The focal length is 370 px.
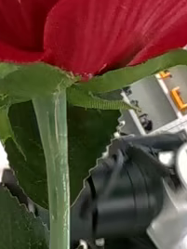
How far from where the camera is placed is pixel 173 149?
15.72 inches

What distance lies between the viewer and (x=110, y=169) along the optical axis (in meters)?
0.357

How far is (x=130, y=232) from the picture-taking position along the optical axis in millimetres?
378

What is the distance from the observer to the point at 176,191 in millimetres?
378

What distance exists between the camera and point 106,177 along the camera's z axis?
1.153 feet

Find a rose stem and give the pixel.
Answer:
(57, 212)

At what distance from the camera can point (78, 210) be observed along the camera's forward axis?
1.106ft

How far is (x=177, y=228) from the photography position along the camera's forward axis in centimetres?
38.9

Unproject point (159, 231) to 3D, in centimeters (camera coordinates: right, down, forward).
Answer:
(6.8, 11.3, 39.2)

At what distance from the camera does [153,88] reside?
5.867 meters
